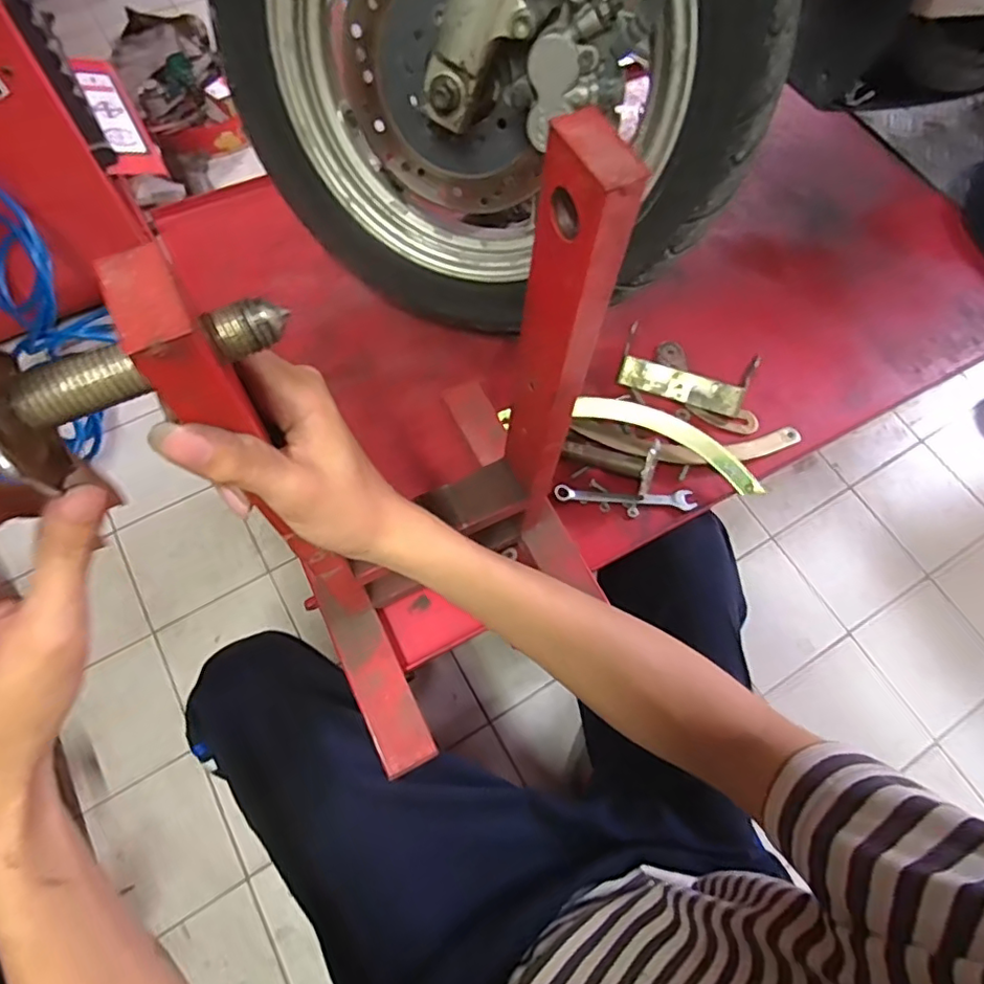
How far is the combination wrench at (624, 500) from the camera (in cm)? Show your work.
Edges: (554, 496), (696, 502)
Physical size across the view ≈ 13.5 cm
Size in pixels = √((696 − 554)² + (502 − 496)²) = 142 px
Focal length ≈ 600 px
Depth = focal length × physical size ÷ size in pixels = 600 × 13.5 ÷ 142 = 57.0 cm
